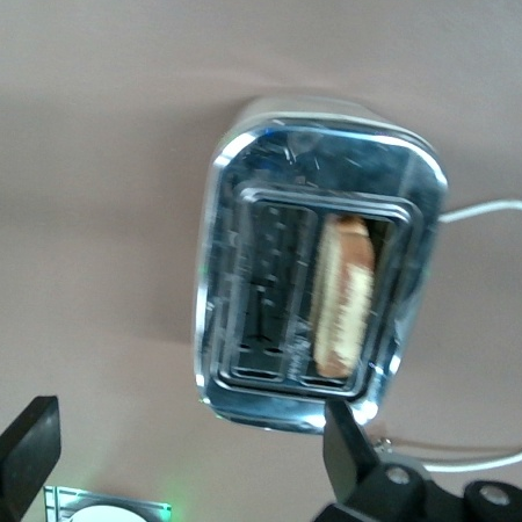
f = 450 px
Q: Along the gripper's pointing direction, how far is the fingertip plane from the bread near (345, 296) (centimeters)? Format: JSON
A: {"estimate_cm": 11.0}
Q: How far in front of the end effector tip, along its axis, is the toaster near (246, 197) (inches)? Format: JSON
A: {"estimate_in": 5.2}
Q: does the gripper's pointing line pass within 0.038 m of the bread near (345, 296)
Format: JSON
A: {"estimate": false}
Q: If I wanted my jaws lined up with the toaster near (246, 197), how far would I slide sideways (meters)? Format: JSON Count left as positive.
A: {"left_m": -0.025}
